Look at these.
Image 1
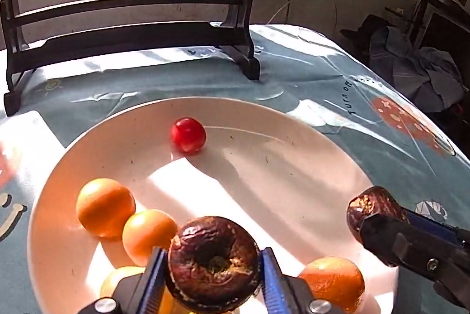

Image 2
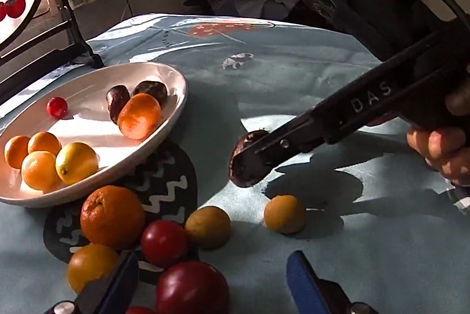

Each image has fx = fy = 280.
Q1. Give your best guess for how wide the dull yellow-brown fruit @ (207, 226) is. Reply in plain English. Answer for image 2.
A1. Something like 0.029 meters.

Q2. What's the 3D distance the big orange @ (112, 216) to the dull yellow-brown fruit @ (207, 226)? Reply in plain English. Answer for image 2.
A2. Roughly 0.062 meters in a straight line.

